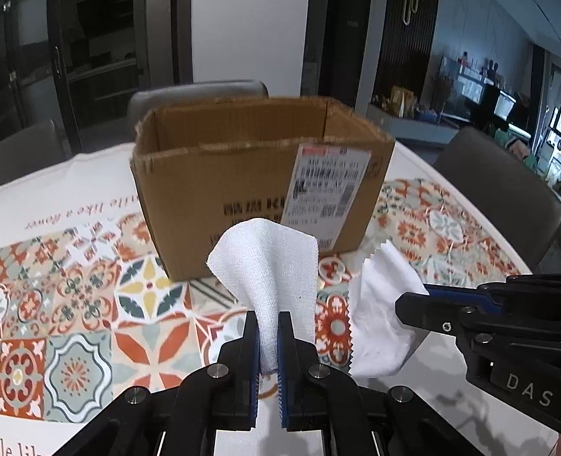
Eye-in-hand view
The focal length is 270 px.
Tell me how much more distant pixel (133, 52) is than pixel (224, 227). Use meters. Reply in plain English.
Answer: I'd say 2.164 metres.
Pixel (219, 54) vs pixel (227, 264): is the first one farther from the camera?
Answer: yes
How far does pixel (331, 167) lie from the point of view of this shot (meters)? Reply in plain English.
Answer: The camera is 0.229 metres from pixel (331, 167).
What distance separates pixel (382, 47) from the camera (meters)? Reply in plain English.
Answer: That's 1.976 metres.
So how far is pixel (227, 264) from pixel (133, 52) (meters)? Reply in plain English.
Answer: Around 3.621 metres, point to point.
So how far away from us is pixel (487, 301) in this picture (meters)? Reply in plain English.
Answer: Maybe 0.111 metres.
